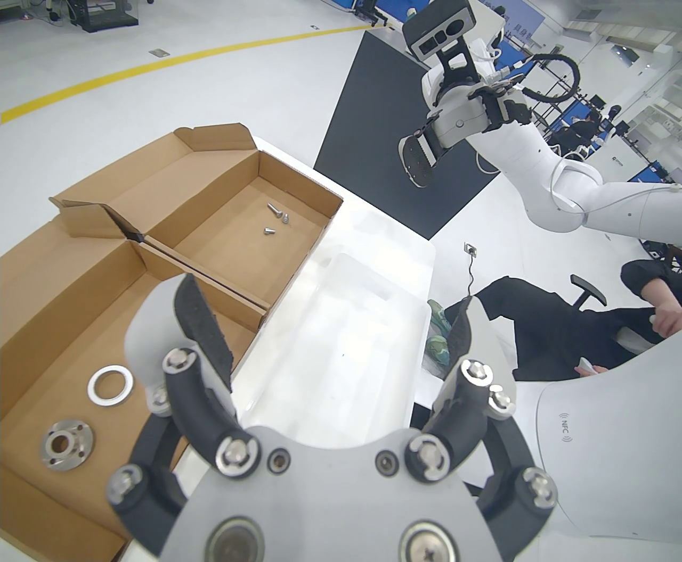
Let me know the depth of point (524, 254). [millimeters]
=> 2409 mm
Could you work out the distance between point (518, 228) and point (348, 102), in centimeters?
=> 250.0 cm
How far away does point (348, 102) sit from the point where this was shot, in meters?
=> 1.058 m
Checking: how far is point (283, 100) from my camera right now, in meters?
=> 2.220 m
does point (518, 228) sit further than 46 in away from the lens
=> Yes
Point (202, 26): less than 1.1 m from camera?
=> No
